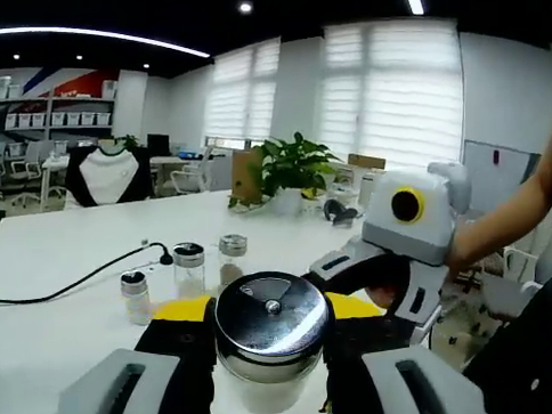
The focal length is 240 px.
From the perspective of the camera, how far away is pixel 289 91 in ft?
9.647

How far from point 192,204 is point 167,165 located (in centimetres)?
269.6

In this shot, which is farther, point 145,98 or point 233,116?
point 145,98

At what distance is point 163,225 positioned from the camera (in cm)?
78.3

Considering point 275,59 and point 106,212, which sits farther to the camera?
point 275,59

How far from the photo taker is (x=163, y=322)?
75 millimetres

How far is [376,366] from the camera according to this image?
0.051 m

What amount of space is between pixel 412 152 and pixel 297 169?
5.800 feet

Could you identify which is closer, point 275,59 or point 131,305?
point 131,305

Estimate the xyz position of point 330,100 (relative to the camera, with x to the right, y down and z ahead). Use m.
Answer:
(0.653, -1.256, 2.610)

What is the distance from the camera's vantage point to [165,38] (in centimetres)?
312.1

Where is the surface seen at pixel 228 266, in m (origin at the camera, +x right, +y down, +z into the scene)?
(-0.089, 0.114, 0.442)

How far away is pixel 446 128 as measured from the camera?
1.843 m

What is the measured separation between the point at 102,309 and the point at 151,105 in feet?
18.088

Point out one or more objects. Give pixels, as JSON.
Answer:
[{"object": "black cable", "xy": [58, 291]}]

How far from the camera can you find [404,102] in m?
2.071

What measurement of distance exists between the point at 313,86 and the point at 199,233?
8.604 feet

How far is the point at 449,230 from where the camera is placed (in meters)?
0.137
